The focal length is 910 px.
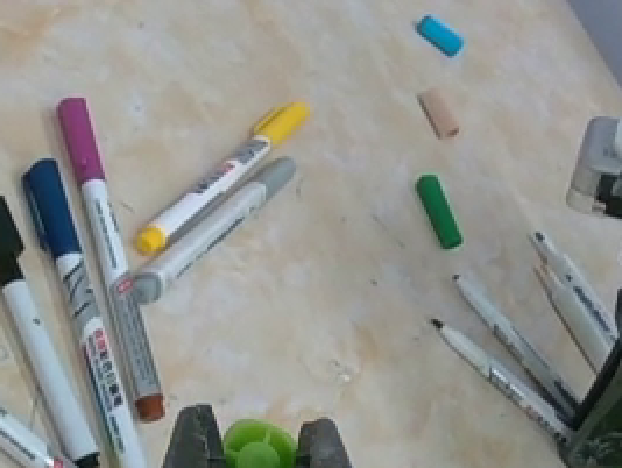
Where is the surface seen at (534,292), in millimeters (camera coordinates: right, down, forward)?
(128, 34, 531)

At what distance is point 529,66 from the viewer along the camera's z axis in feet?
2.25

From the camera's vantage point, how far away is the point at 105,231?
350 mm

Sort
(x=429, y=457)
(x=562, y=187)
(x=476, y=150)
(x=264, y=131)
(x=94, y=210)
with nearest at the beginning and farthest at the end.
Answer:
(x=94, y=210), (x=429, y=457), (x=264, y=131), (x=476, y=150), (x=562, y=187)

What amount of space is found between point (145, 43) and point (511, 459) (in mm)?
266

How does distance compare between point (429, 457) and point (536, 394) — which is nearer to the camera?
point (429, 457)

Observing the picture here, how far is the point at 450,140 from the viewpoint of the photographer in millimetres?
561

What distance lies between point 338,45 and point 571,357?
223mm

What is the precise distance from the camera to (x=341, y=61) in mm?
533

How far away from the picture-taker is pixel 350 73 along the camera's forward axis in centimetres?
53.4

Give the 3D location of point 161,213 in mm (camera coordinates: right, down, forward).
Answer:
(-63, -9, 386)

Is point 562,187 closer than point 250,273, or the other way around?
point 250,273

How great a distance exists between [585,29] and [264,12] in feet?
1.42

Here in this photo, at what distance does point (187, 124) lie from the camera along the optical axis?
0.43 meters

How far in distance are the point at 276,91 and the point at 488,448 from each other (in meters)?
0.21

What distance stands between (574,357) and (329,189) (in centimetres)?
17.7

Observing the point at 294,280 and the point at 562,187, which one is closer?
the point at 294,280

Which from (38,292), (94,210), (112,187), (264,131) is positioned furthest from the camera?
(264,131)

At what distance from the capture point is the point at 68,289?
0.33 meters

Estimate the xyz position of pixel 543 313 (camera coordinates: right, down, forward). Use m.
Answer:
(0.132, 0.046, 0.524)

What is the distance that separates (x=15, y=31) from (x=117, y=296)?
0.13 metres

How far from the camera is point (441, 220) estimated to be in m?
0.50

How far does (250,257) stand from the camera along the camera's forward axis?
1.326 feet
